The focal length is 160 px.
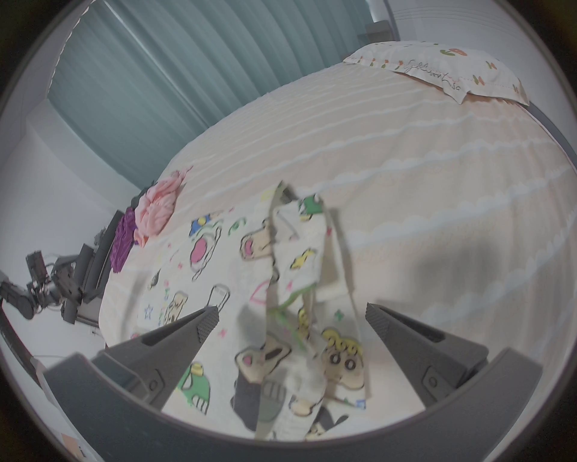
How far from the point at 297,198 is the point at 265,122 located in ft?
1.21

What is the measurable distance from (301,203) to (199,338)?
120 millimetres

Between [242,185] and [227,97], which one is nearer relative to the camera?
[242,185]

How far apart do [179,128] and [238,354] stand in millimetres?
1890

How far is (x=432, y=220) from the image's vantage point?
0.11m

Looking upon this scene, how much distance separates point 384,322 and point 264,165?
0.884ft

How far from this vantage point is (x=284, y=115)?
37.5 cm

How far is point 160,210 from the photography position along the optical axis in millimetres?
344

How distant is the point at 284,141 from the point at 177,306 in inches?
12.46

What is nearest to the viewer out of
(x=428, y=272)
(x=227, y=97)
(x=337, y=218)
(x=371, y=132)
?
(x=428, y=272)

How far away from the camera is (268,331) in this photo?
0.09 m

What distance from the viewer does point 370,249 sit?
0.399 ft

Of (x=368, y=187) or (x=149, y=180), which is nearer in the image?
(x=368, y=187)

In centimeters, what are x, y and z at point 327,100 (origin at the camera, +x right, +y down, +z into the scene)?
(10.0, -33.3, 31.8)

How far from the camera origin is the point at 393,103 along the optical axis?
0.21 meters

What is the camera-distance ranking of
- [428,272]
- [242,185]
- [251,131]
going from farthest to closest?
[251,131], [242,185], [428,272]

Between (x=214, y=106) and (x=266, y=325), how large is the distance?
1657 mm

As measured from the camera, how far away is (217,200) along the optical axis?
274 mm

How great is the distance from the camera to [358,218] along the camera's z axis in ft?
0.46

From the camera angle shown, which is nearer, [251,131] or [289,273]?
[289,273]

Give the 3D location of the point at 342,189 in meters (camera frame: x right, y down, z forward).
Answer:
(0.059, -0.045, 0.162)

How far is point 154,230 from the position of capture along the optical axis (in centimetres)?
34.0

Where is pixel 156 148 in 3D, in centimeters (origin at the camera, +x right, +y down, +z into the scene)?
(-151.0, -94.4, 131.3)
